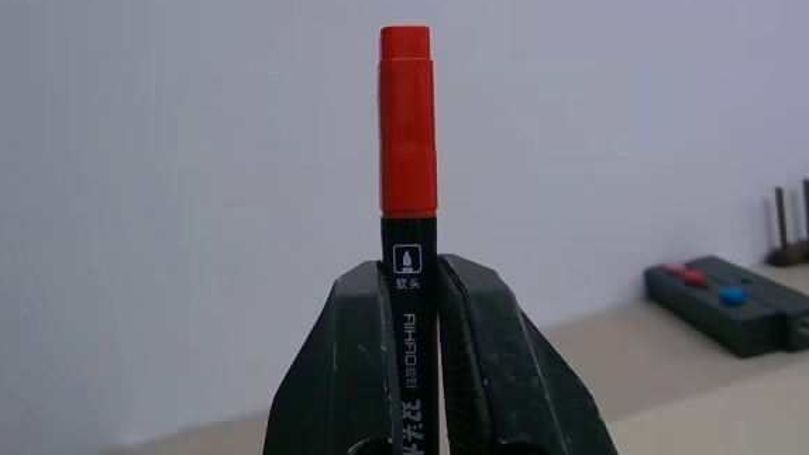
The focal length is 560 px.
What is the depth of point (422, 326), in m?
0.097
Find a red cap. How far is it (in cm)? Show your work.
Position in the image: (406, 66)
Endpoints: (406, 27), (409, 217)
Size in the image = sqrt((409 - 406)**2 + (217 - 27)**2) = 190 px
Actual size ~ 3.4 cm
Distance = focal length * actual size / size in the image = 560 * 3.4 / 190 = 10.0 cm
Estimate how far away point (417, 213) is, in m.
0.097
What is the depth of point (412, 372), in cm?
9.6
